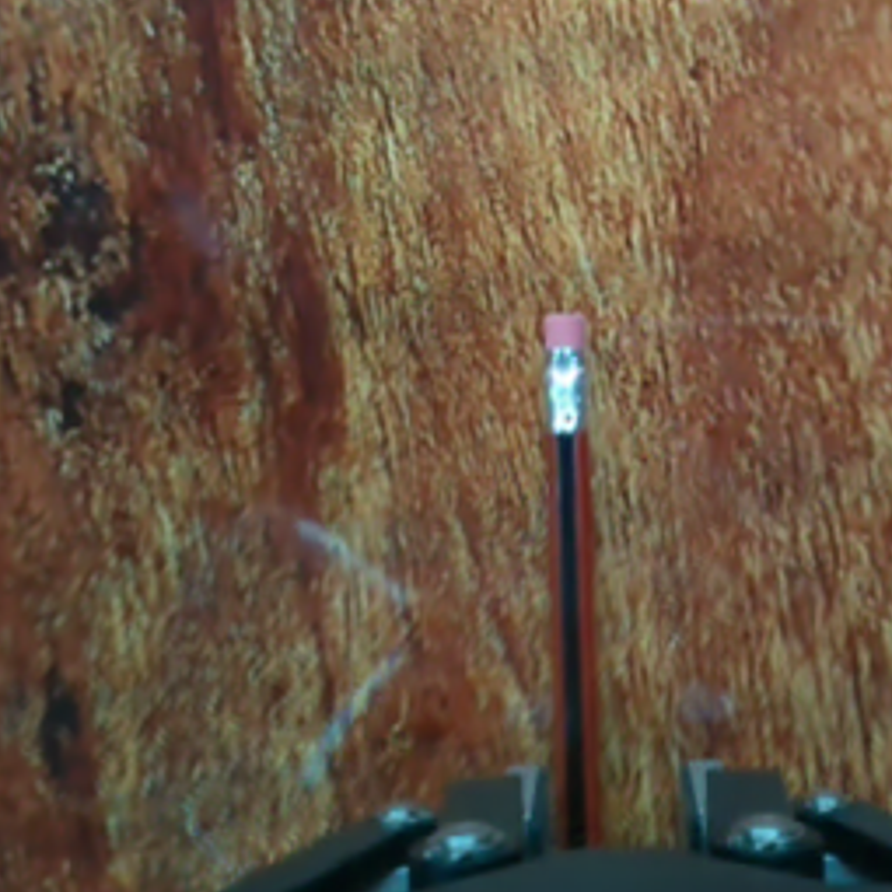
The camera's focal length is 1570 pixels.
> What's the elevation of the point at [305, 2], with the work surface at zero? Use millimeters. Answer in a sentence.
It's 0 millimeters up.
